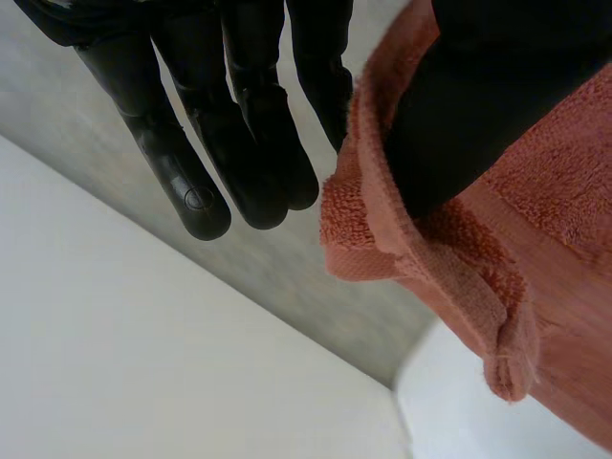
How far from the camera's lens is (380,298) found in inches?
27.28

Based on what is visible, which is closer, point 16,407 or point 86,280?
point 16,407

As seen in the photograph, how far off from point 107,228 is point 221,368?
357 mm

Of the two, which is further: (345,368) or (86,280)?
(345,368)

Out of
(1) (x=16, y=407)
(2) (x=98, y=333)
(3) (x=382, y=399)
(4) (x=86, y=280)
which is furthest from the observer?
(3) (x=382, y=399)

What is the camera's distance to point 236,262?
69.6cm

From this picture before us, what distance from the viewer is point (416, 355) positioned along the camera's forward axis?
68.1cm

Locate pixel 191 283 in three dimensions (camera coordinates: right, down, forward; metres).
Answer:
(-0.197, 0.087, 0.642)

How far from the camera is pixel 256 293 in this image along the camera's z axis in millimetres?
702

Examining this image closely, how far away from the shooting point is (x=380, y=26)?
0.633m

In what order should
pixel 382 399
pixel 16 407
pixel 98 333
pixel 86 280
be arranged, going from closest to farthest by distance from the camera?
pixel 16 407, pixel 98 333, pixel 86 280, pixel 382 399

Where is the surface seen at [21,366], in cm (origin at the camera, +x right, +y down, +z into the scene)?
(-27.3, 12.8, 35.6)

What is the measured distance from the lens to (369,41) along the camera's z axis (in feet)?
2.089

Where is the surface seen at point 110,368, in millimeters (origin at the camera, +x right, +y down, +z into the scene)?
(-212, 147, 401)

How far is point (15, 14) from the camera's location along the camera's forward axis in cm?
66.3

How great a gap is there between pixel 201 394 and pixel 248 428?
0.065 meters

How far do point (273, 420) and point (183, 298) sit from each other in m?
0.255

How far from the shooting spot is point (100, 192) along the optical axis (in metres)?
0.693

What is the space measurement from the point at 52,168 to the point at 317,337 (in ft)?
1.921

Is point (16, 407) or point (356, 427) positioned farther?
point (356, 427)

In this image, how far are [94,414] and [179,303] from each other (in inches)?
9.38

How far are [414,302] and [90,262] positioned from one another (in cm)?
54.4

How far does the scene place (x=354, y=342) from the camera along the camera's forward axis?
2.318 feet
